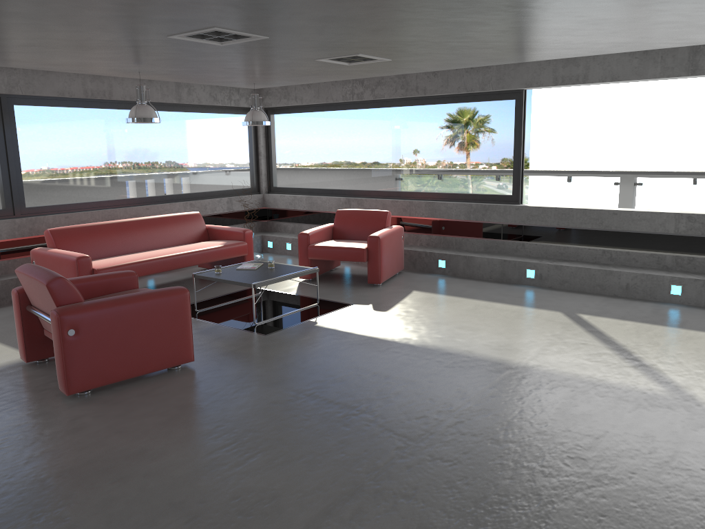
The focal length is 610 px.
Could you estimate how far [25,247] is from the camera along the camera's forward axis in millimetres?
7658

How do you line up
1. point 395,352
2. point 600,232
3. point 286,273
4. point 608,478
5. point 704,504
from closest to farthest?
point 704,504 < point 608,478 < point 395,352 < point 286,273 < point 600,232

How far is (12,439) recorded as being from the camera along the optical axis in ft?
12.6

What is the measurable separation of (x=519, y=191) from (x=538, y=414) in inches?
183

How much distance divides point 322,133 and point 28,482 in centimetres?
766

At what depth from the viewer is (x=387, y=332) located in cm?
591

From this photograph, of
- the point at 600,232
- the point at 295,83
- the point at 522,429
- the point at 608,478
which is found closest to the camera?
the point at 608,478

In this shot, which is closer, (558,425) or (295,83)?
(558,425)

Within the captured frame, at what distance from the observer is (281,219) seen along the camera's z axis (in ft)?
35.1

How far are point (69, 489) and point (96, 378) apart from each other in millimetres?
1356

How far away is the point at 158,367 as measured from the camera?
191 inches

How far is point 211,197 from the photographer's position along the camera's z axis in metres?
10.0

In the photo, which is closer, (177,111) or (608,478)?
(608,478)

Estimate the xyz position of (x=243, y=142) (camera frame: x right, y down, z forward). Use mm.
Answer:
(-1889, -2116, 10571)

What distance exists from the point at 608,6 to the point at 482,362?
2773 mm

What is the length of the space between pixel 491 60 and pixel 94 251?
513 cm

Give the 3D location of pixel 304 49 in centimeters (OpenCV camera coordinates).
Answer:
(-43, -195, 552)

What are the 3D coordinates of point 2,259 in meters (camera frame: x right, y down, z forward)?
(-4.27, -0.06, 7.45)

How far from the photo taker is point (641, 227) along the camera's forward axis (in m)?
7.22

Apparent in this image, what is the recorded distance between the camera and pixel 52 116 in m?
7.91

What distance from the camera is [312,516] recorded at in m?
2.98

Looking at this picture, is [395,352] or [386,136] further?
[386,136]

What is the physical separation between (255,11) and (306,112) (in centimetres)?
633
